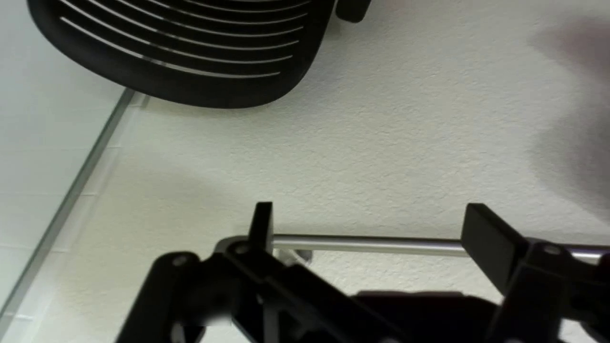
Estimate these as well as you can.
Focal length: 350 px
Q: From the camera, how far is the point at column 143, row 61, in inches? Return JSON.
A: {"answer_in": 22.8}
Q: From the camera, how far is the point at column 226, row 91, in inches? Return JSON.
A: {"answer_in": 22.9}
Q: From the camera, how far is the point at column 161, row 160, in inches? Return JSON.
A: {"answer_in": 26.2}
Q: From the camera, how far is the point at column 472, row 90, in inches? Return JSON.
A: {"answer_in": 21.8}
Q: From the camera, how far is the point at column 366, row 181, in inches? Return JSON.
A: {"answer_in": 20.7}
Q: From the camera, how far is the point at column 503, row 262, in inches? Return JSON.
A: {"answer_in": 5.1}
